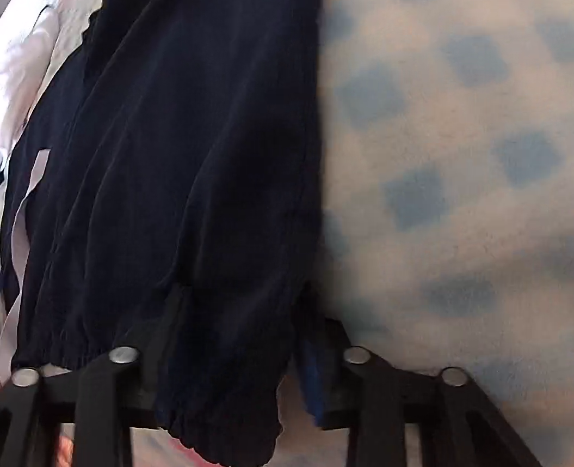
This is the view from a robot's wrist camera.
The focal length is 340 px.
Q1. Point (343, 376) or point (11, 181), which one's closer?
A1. Point (343, 376).

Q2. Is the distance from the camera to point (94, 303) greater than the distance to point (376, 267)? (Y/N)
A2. Y.

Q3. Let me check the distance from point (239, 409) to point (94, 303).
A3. Roughly 0.082 m.

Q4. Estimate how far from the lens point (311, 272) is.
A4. Roughly 0.086 m.

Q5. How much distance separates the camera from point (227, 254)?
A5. Roughly 0.090 m.

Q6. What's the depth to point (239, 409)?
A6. Roughly 0.085 m.

